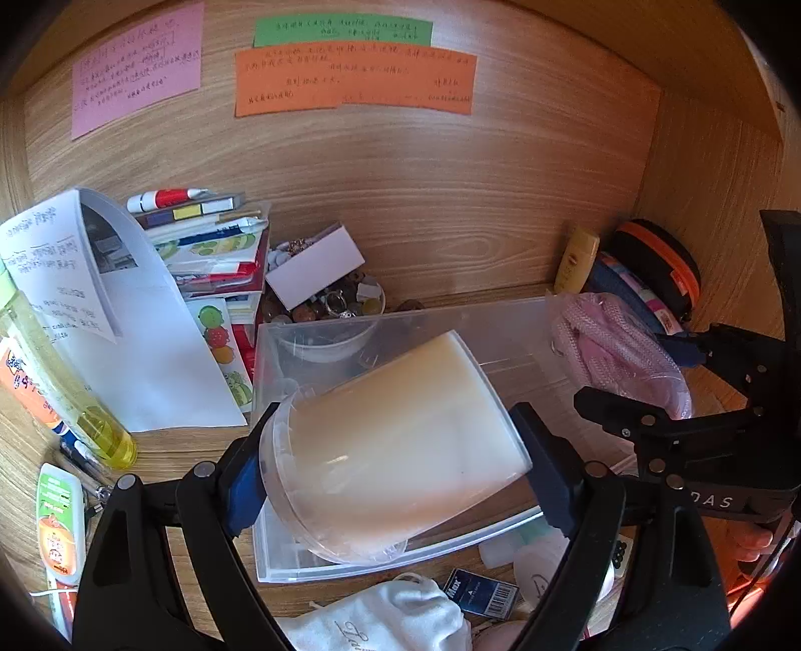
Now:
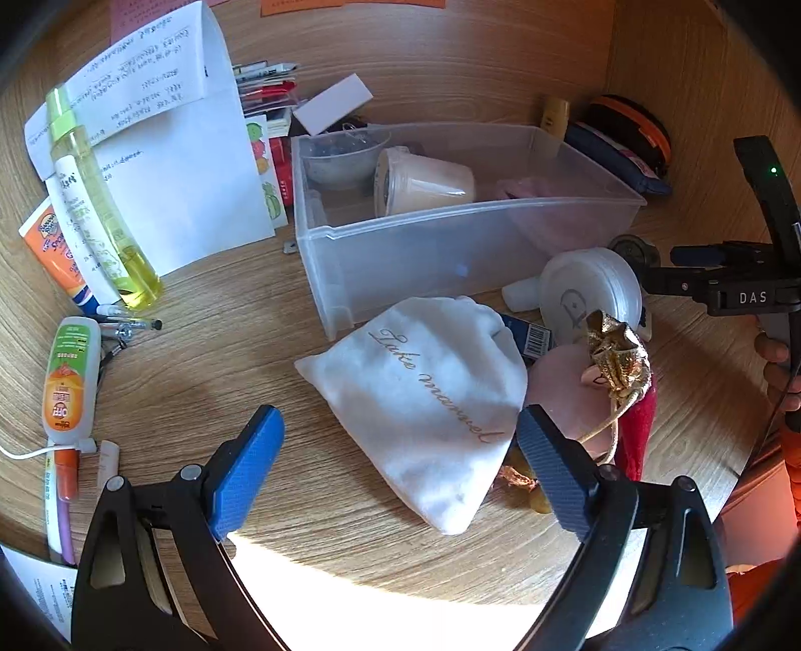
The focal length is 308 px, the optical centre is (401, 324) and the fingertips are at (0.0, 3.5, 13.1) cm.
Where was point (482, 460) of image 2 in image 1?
out of view
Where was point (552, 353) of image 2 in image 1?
[505, 628]
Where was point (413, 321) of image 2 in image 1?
[376, 622]
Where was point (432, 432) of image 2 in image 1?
out of view
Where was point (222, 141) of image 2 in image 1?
[172, 339]
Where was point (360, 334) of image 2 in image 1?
[327, 621]
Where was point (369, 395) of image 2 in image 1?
out of view
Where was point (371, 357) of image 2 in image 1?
[337, 645]
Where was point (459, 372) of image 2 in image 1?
out of view
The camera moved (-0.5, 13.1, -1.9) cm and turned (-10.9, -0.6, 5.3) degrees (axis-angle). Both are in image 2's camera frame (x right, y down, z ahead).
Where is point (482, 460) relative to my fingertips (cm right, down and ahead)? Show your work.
Match in image 1: out of view, so can't triangulate
Estimated depth: about 11.2 cm
Right of the camera: about 3.3 cm
Down from the camera: about 5.5 cm
From the fingertips = (right, down, depth) - fingertips = (3.3, 5.5, 11.2) - (0.0, 3.5, 13.1) = (3.3, 2.0, -1.9) cm
Between the fingers? maybe
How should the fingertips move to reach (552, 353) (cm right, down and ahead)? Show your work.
Match in image 1: (505, 628)
Lens distortion: too large to triangulate
Estimated depth: about 14.1 cm
Right of the camera: about 7.6 cm
Down from the camera: about 1.5 cm
From the fingertips = (right, down, depth) - fingertips = (7.6, 1.5, 14.1) - (0.0, 3.5, 13.1) = (7.6, -2.0, 1.0) cm
Between the fingers? no
